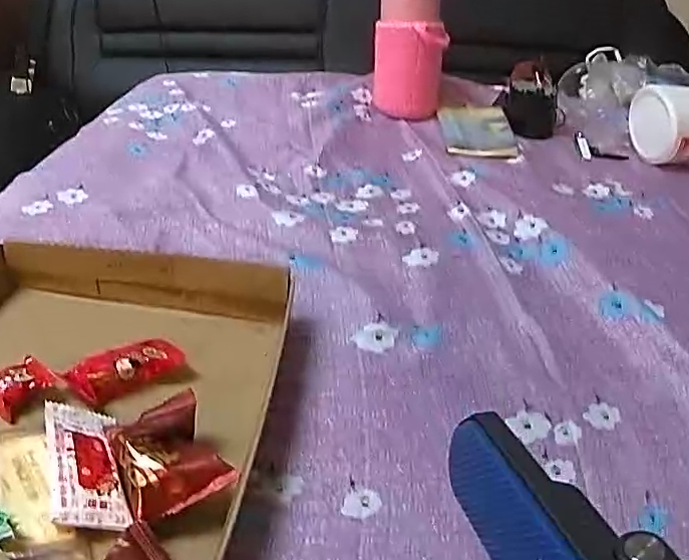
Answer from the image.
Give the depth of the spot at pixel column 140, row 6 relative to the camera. I'd estimate 147.9 centimeters.
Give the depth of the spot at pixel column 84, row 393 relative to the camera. I'd estimate 29.8 centimeters.
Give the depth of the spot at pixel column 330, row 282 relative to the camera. I'd estimate 41.9 centimeters.
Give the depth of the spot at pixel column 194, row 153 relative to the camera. I'd estimate 57.8 centimeters.
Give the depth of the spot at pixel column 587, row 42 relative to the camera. I'd estimate 148.6 centimeters.
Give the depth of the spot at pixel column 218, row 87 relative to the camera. I'd estimate 73.8 centimeters.
